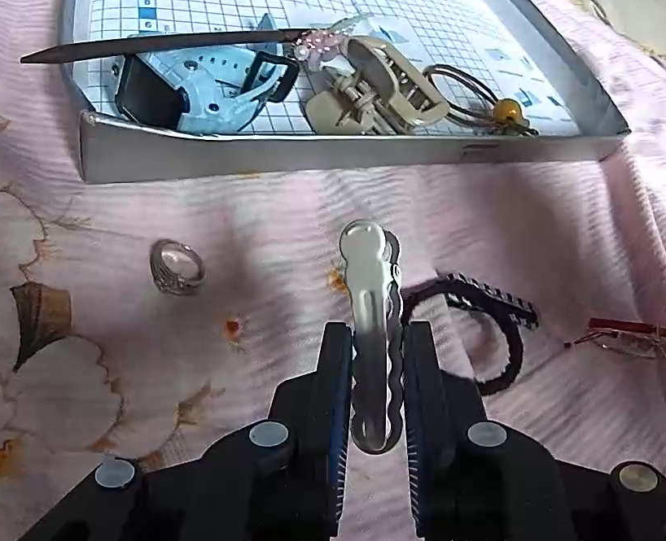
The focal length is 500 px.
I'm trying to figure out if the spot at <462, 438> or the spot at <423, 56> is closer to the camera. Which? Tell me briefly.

That would be the spot at <462, 438>.

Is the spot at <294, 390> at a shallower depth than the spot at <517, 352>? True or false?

True

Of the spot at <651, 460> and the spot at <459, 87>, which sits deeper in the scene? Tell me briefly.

The spot at <459, 87> is the more distant one.

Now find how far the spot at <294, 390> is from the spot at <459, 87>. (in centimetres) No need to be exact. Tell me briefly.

I'd say 26 centimeters.

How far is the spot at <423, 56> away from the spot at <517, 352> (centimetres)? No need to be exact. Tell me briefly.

About 20 centimeters apart.

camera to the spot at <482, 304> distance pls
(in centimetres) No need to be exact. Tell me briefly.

21 centimeters or so.

